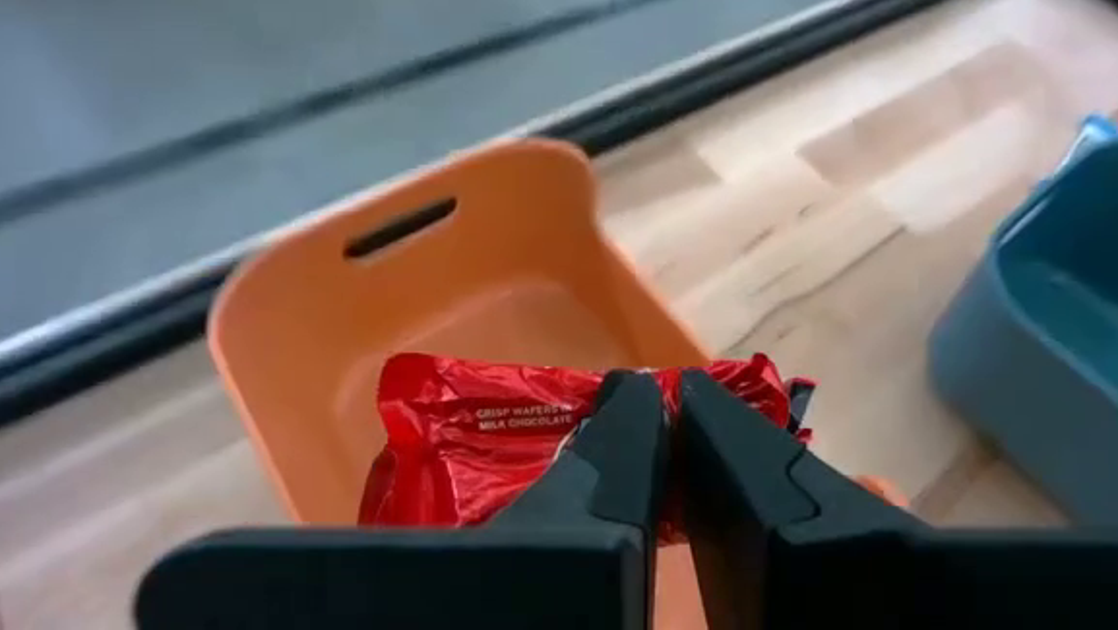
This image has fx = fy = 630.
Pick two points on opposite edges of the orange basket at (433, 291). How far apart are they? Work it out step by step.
Real size ~ 14.1 cm
Edges: (240, 415), (613, 244)
Size in the image = sqrt((613 - 240)**2 + (415 - 244)**2) = 410 px
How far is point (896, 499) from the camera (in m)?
0.252
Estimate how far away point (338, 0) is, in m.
1.676
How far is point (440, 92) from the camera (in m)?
1.530
